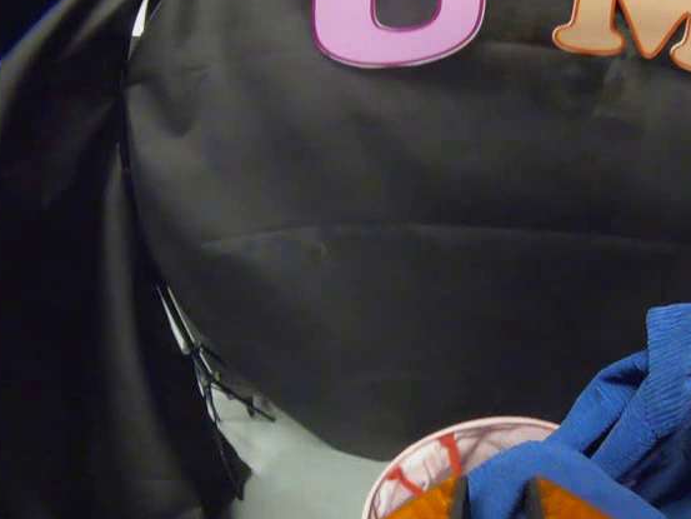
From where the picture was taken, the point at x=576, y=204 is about 52.9 cm away.
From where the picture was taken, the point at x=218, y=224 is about 67.3 cm away.
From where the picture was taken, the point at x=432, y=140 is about 53.6 cm away.
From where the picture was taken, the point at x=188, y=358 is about 90.2 cm away.
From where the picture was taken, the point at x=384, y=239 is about 64.0 cm away.
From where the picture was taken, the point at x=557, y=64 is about 42.7 cm away.
